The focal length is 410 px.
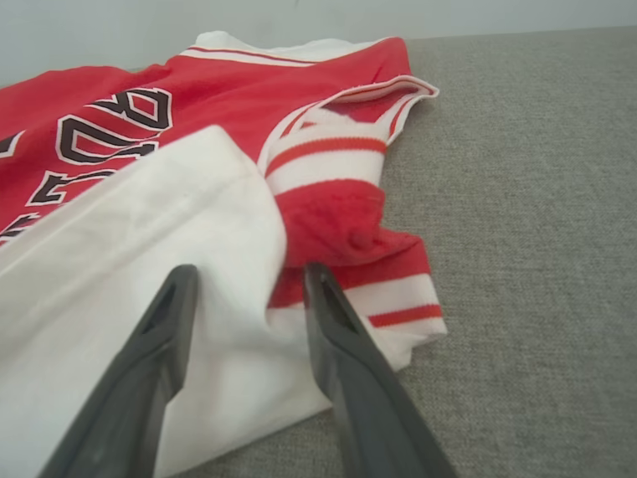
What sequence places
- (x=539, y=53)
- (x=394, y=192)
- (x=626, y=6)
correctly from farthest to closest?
(x=626, y=6) → (x=539, y=53) → (x=394, y=192)

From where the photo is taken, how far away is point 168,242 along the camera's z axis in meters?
0.113

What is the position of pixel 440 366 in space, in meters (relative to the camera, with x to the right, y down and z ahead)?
(0.035, 0.037, 0.125)

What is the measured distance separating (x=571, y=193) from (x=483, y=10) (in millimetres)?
355

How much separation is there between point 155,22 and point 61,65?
6.00 inches

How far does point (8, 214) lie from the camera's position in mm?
176

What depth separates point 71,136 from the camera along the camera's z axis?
0.197 meters

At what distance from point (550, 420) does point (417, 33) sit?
0.440m

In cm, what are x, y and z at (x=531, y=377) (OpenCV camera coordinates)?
(5.8, 3.8, 12.2)

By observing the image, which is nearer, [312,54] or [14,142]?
[14,142]

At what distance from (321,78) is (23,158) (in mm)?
162

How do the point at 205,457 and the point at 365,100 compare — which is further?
the point at 365,100

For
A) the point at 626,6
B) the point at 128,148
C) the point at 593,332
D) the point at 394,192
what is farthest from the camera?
the point at 626,6

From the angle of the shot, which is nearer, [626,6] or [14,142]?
[14,142]

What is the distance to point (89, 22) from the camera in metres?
0.458

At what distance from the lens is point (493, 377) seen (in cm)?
12.2

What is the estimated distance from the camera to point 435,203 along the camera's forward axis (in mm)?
168

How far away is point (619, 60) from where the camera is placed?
256 mm

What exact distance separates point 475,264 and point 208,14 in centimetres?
43.9

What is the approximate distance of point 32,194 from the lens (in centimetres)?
18.3

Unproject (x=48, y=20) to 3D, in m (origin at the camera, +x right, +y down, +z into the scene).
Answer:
(-0.328, -0.268, 0.456)

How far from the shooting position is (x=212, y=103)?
22.6 cm

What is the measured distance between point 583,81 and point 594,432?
0.632 ft
